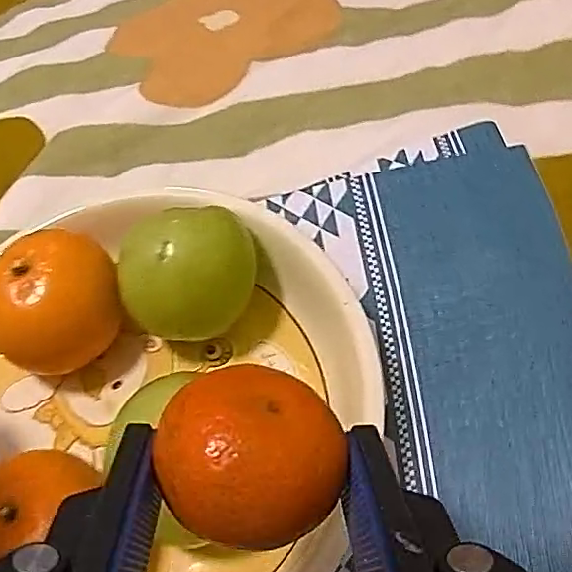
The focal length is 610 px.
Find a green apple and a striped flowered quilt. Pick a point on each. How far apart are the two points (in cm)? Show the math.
Green apple: at (186, 264), depth: about 21.0 cm
Striped flowered quilt: at (281, 27), depth: about 66.4 cm
Gap in the image plane: about 30.6 cm
Depth gap = 66.4 - 21.0 = 45.4 cm
Straight-line distance = sqrt(gap in the image plane^2 + depth gap^2) = sqrt(30.6^2 + 45.4^2) = 54.7 cm
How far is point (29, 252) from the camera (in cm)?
22.3
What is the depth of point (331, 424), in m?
0.109
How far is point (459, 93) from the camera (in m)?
0.533
